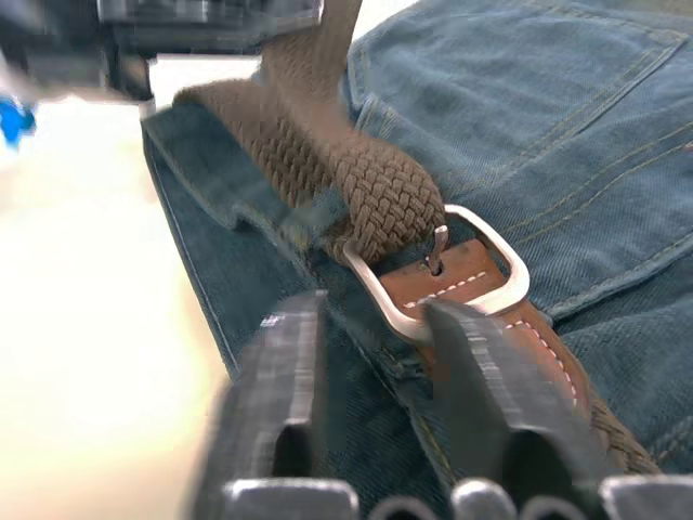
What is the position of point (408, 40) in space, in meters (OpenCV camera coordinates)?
(0.036, -0.134, 0.257)

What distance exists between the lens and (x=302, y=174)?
0.136 meters

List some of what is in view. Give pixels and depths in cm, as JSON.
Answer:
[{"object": "buckle", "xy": [440, 277], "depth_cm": 11.3}]

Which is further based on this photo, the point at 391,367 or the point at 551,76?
the point at 551,76

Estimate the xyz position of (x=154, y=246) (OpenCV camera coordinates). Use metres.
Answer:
(-0.086, -0.005, 0.184)

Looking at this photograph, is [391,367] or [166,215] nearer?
[391,367]

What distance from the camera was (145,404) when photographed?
0.452 feet

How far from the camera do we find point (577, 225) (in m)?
0.146

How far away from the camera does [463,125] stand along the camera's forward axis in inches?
7.87

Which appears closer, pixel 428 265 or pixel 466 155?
pixel 428 265

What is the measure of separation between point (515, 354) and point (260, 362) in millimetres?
43

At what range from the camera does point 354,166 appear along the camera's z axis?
120 mm

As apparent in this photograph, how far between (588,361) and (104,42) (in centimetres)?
18.2

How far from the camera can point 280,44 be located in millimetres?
150

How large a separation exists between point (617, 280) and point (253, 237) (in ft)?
0.412

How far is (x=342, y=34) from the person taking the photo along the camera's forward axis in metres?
0.152

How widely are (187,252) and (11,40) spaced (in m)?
0.089

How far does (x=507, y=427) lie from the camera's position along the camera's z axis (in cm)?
5.9
